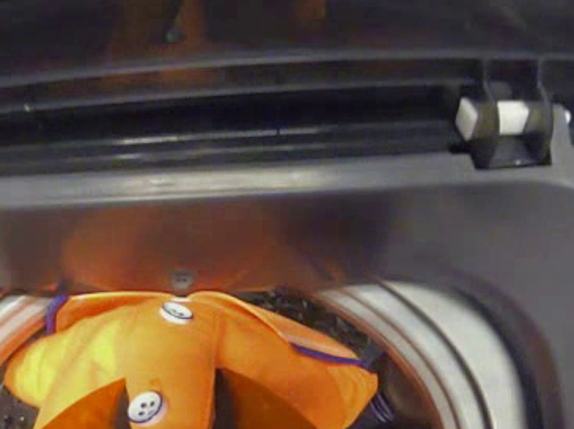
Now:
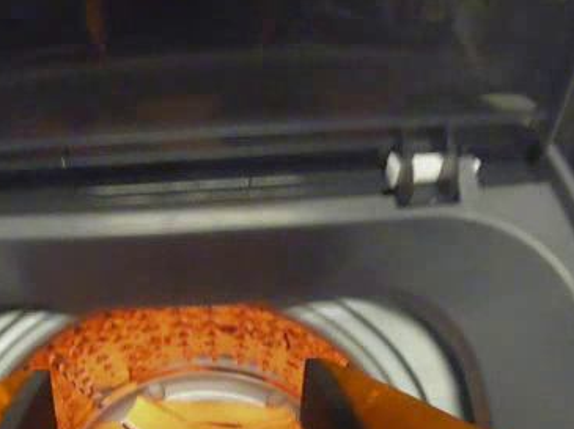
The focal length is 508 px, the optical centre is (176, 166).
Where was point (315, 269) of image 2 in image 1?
[359, 246]
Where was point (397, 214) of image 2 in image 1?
[469, 177]
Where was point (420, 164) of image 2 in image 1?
[503, 111]
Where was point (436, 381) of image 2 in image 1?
[499, 386]
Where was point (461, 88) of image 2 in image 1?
[543, 20]
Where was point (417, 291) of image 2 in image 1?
[485, 276]
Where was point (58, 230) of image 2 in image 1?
[25, 197]
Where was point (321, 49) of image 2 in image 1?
out of view
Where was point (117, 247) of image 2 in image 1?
[102, 220]
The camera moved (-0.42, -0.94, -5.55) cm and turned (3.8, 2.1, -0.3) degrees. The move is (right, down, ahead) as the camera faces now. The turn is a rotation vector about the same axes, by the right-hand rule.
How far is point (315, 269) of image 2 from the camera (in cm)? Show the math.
Same point in image 1: (359, 246)
Lens distortion: too large to triangulate
Depth ≈ 22.7 cm
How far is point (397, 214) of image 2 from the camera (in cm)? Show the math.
Same point in image 1: (469, 177)
Lens distortion: too large to triangulate
Depth ≈ 19.9 cm
